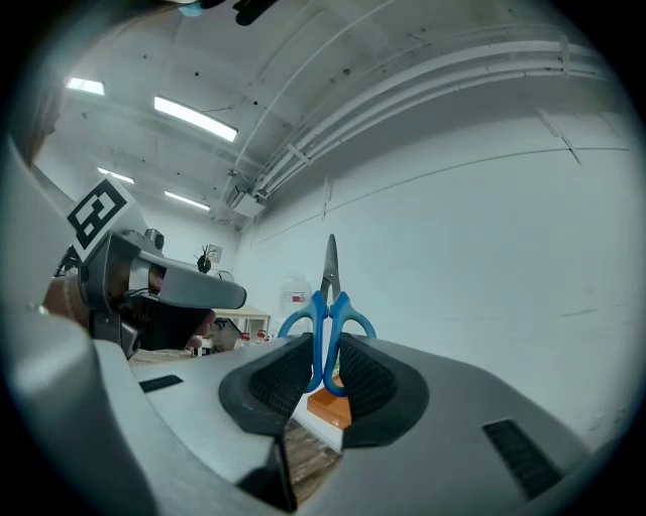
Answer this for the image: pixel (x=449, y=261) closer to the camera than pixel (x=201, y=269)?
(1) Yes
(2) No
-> 1
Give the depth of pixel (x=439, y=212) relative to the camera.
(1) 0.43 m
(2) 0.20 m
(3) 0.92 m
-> 3
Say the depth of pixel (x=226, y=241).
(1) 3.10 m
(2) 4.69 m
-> 2
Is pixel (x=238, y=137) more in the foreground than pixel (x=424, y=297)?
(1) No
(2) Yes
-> 1
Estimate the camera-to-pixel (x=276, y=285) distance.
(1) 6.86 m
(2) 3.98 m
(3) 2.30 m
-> 3
